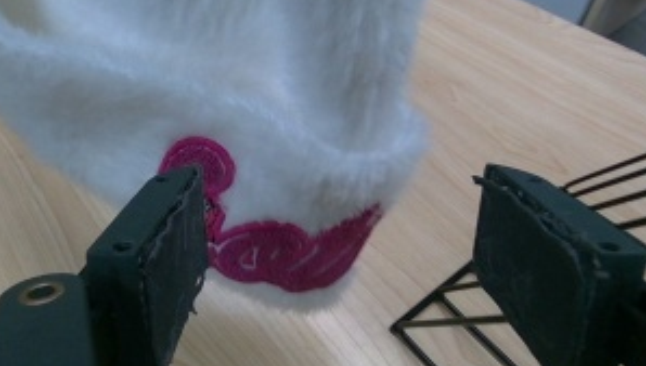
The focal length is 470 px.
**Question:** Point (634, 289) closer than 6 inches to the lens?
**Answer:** yes

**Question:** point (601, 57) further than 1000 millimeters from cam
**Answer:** no

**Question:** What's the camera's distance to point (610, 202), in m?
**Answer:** roughly 0.310 meters

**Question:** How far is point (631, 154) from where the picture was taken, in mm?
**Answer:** roughly 348 millimeters

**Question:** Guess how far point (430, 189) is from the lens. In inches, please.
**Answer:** roughly 12.6 inches

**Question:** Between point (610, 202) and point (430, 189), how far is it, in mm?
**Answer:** roughly 114 millimeters

